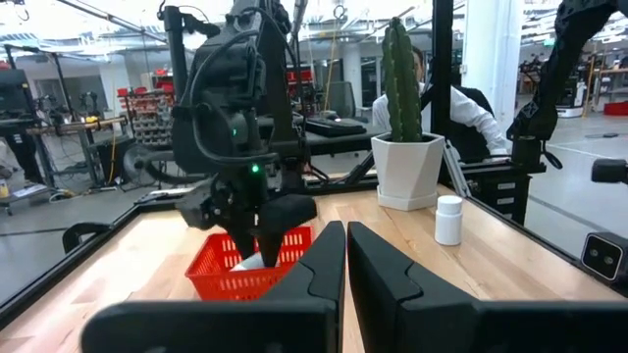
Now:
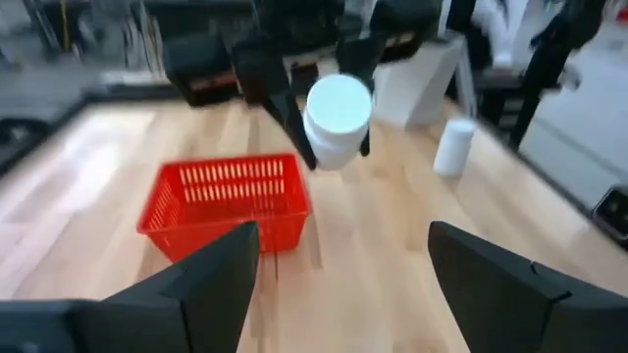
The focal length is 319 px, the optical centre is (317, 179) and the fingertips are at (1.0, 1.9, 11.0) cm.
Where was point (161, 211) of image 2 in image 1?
[206, 267]
